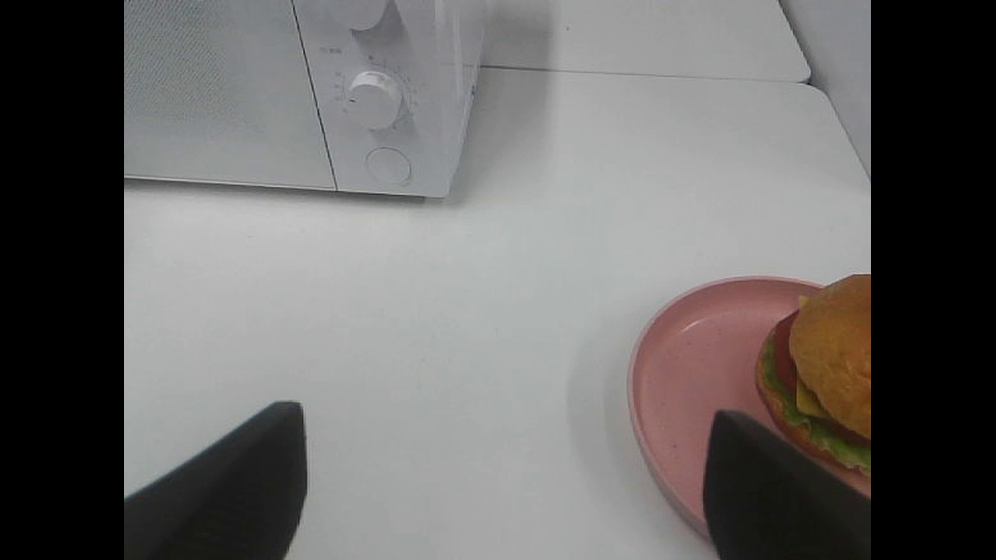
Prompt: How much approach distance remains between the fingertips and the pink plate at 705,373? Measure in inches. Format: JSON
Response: {"value_in": 10.5}

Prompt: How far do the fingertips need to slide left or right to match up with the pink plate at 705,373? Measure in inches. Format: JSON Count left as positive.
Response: {"left_in": -5.1}

